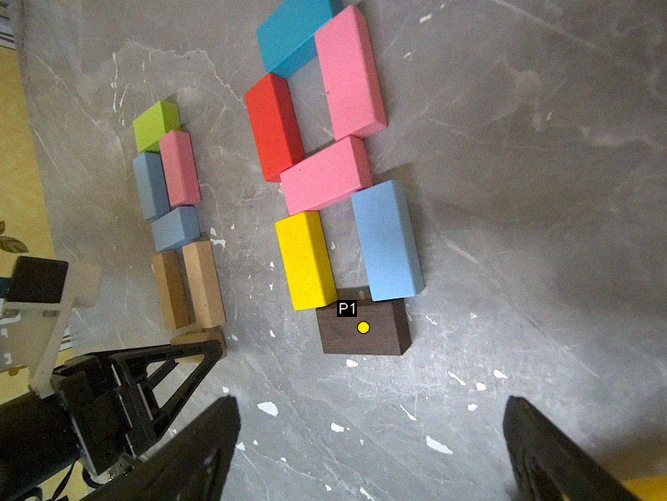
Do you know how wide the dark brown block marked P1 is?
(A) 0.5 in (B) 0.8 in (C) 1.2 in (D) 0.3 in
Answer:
(C) 1.2 in
